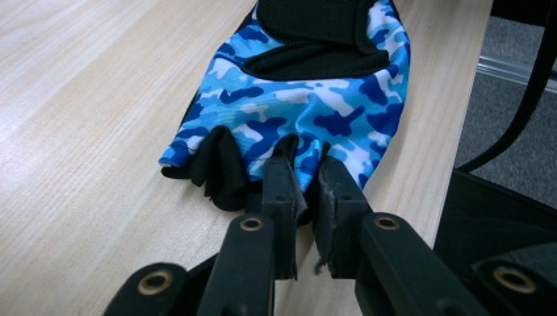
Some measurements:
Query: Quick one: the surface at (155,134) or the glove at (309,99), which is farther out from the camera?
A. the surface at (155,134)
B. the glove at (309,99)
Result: A
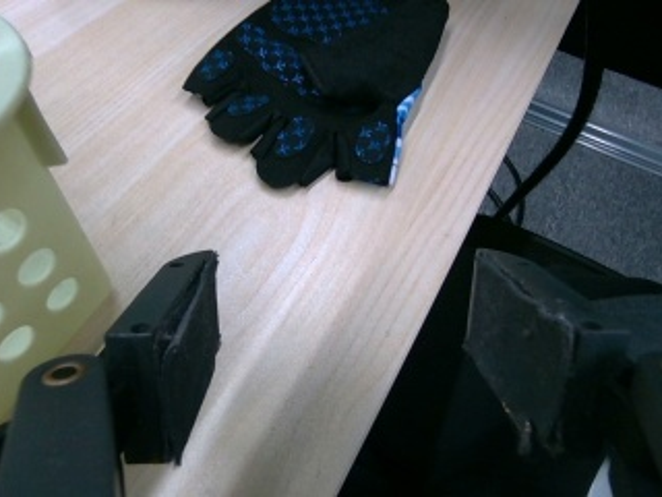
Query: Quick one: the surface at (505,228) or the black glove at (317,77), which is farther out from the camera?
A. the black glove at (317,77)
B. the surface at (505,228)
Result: B
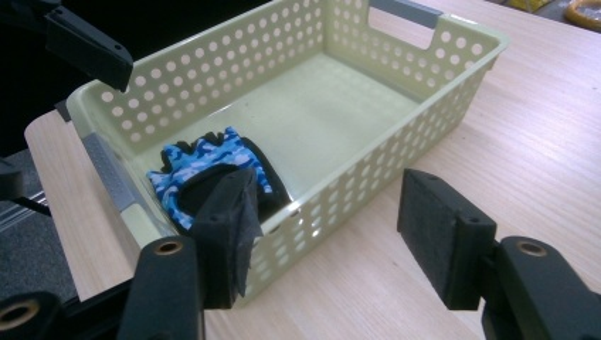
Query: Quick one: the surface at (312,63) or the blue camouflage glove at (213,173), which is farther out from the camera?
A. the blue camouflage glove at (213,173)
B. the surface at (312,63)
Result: B
